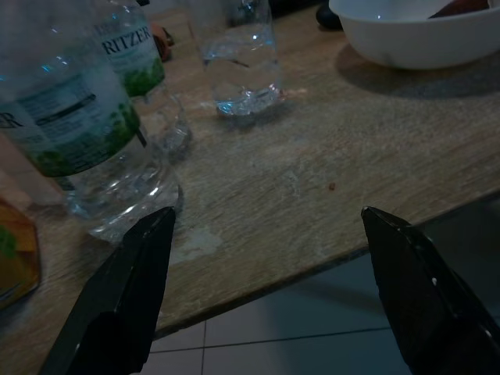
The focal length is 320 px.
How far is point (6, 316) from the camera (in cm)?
17.4
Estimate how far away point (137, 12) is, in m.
0.207
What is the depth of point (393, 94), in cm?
25.5
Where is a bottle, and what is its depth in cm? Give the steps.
Position in the image: (68, 115)
Edges: (15, 144), (123, 89)
Span in pixels = sqrt((123 - 15)^2 + (144 - 89)^2) = 121 px
Physical span ≈ 5.5 cm
Depth = focal length * physical span / span in pixels = 320 * 5.5 / 121 = 14.5 cm
